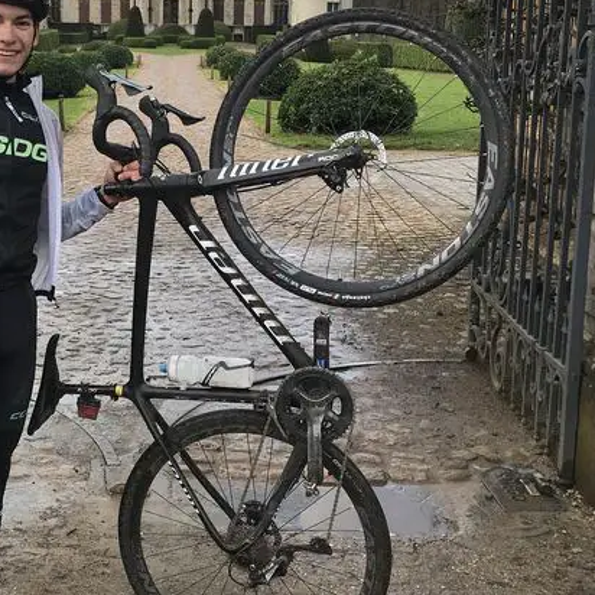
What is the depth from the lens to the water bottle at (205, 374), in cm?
326.6
